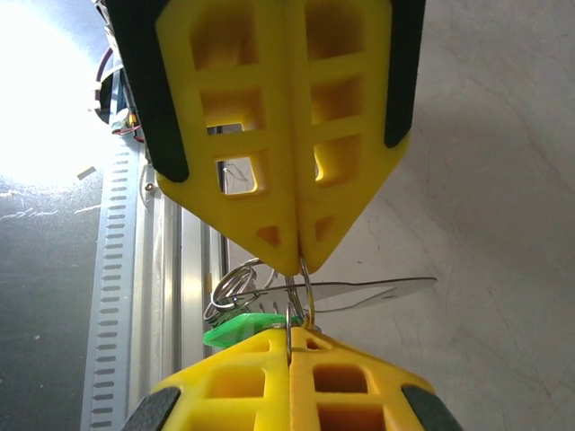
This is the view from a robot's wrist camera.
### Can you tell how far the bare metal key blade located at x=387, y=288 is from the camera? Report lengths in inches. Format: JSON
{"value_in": 13.7}

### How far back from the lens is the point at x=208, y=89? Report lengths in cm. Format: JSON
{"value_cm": 5.8}

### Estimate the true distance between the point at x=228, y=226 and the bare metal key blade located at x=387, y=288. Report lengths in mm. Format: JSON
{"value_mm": 307}

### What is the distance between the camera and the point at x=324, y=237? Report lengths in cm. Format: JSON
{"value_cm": 7.8}

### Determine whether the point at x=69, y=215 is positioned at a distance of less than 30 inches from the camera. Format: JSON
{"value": true}

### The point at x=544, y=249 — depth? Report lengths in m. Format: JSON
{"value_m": 0.357}

